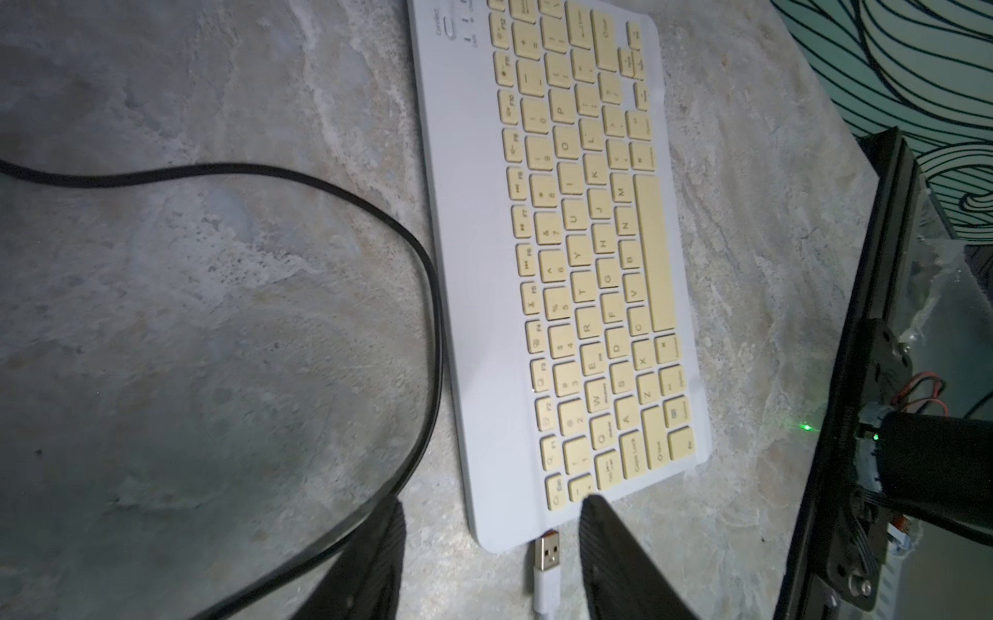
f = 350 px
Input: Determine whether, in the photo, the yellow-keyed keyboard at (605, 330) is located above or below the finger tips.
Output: above
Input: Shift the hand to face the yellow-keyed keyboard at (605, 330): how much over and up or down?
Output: right 2.4 in, up 0.0 in
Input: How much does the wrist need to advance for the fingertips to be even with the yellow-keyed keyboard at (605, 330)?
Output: roughly 3.7 in
